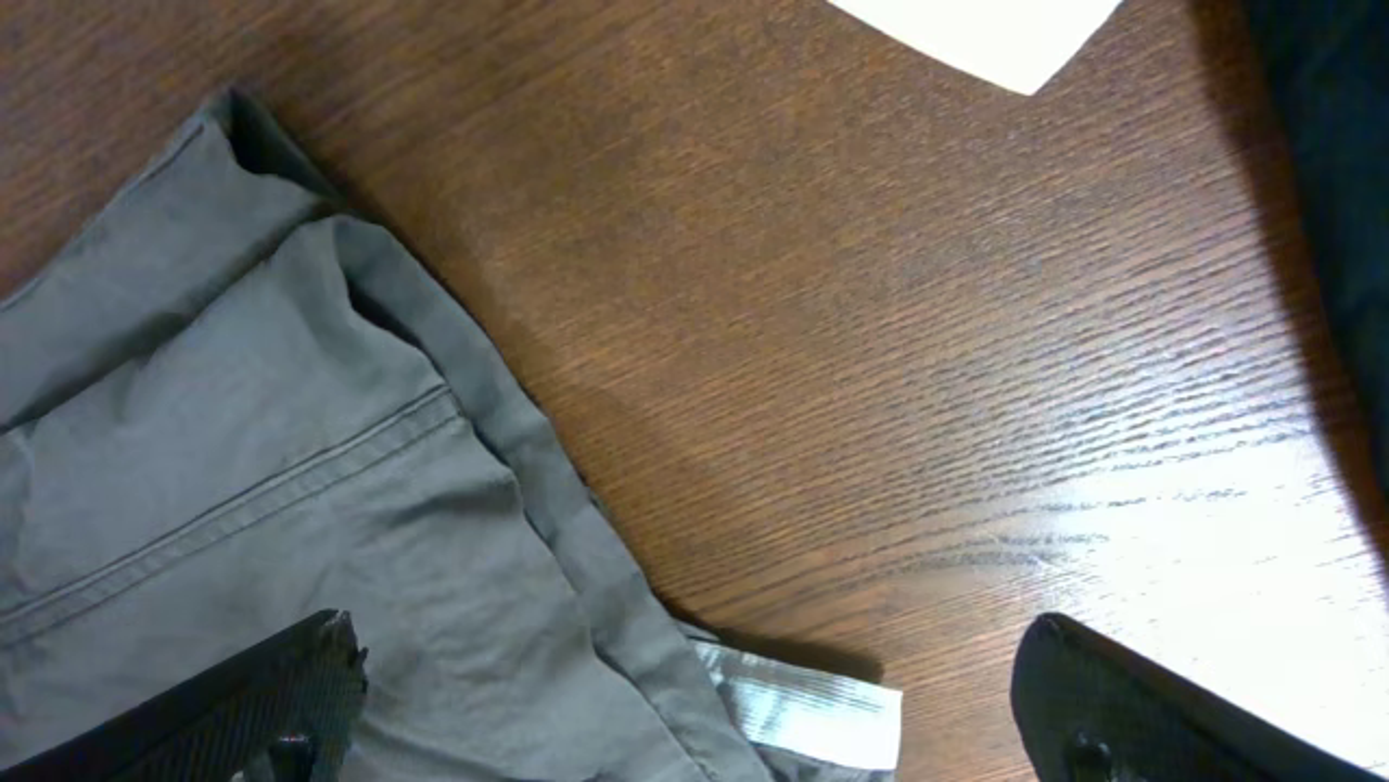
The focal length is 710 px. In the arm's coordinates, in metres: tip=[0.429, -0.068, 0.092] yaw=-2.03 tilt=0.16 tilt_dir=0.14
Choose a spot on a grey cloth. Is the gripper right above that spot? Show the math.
Grey cloth: at (283, 457)
Spot straight below the gripper: (725, 405)
Error right in the picture ≈ -0.130 m
Error up in the picture ≈ -0.020 m
Picture right, in the arm's axes = (cos(yaw), sin(yaw)) = (cos(-2.03), sin(-2.03)) = (-0.443, -0.896)
Picture up, in the arm's axes = (-sin(yaw), cos(yaw)) = (0.896, -0.443)
Move = error right × picture right + error up × picture up = -0.130 × (-0.443, -0.896) + (-0.020) × (0.896, -0.443) = (0.040, 0.125) m
Target = tip + move = (0.429, -0.068) + (0.040, 0.125) = (0.469, 0.057) m
Length of the move = √(0.040² + 0.125²) = 0.131 m
Lined up (within 0.02 m)? 0.131 ≥ 0.02, so no
